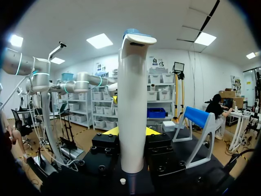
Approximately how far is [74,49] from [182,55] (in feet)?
11.945

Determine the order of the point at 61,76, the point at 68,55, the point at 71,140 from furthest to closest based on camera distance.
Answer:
the point at 61,76, the point at 68,55, the point at 71,140

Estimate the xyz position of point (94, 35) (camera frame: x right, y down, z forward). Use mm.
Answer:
(-995, -1551, 1687)

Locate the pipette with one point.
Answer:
(132, 102)

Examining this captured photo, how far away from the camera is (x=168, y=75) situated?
1942 millimetres

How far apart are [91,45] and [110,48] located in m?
0.659

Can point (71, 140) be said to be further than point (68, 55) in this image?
No

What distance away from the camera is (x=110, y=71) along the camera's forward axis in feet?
9.364

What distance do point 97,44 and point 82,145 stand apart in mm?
2699

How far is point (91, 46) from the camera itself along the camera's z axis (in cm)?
224.5

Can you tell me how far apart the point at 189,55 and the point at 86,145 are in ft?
13.078

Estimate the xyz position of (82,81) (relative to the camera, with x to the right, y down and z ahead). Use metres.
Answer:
(-0.418, -0.119, 0.628)

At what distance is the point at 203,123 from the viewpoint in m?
0.256

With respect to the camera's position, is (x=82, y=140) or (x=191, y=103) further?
(x=191, y=103)

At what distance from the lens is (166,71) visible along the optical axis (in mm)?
2456

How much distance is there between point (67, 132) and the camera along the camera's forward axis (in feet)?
4.541

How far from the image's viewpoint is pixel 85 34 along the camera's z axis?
156.0cm

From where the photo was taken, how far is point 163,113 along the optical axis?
6.328 ft
